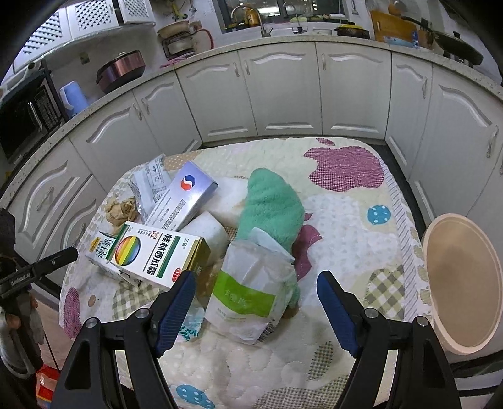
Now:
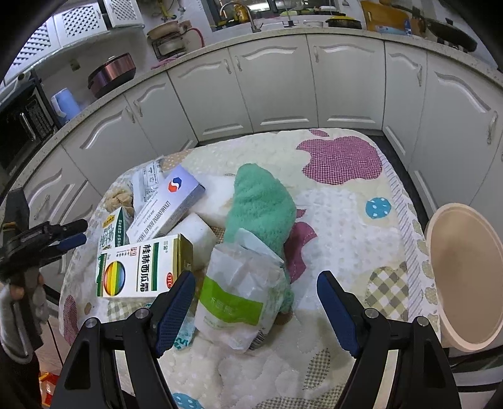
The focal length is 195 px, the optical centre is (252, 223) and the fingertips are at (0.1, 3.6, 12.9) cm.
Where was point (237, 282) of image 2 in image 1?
[251, 275]
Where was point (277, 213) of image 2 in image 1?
[288, 215]
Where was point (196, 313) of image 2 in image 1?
[208, 305]
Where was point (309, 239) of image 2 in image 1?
[314, 241]
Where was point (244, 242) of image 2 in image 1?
[258, 240]
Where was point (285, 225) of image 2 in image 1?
[295, 227]
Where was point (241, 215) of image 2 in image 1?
[255, 215]
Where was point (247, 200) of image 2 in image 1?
[260, 202]
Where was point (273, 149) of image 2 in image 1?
[281, 155]
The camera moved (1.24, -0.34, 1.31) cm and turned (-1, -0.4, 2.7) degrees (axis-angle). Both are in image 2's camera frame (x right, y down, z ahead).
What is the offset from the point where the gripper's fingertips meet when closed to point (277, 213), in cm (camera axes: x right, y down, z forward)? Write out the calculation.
Match in image 1: (288, 215)
Lens distortion: small
Corrected for the turn = (288, 215) rotated by (1, 0.4, -2.7) degrees = (289, 210)
Disparity in x = 289 − 277 = 12 px
Pixels from centre = 289 − 252 = 37 px
Depth = (focal length × move right − pixels from centre × move ahead) ÷ disparity = (195 × 1.24 − 37 × 1.31) ÷ 12 = (241.8 − 48.47) ÷ 12 = 193.33 ÷ 12 = 16.1 cm
Right of the camera = (x − centre x) × depth ÷ focal length = (277 − 252) × 16.1 ÷ 195 = 2.1 cm
Down from the camera = (y − centre y) × depth ÷ focal length = (213 − 223) × 16.1 ÷ 195 = -0.8 cm
Offset = (right, down, depth) − fingertips = (2.1, -0.8, 16.1) − (0.1, 3.6, 12.9) = (2.0, -4.4, 3.2) cm
Between the fingers? no
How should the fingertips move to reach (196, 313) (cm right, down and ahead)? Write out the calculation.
Match in image 1: (208, 305)
Lens distortion: too large to triangulate
Estimated depth ≈ 13.7 cm
Right of the camera ≈ -4.4 cm
Down from the camera ≈ 7.0 cm
Offset = (right, down, depth) − fingertips = (-4.4, 7.0, 13.7) − (0.1, 3.6, 12.9) = (-4.5, 3.4, 0.8) cm
Between the fingers? no
